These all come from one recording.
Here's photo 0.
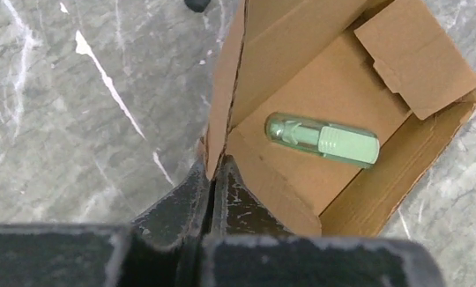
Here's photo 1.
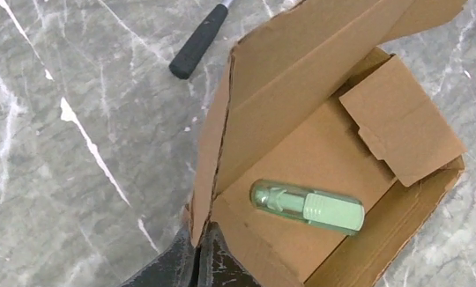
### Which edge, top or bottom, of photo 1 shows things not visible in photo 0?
Top.

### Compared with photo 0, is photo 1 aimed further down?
No.

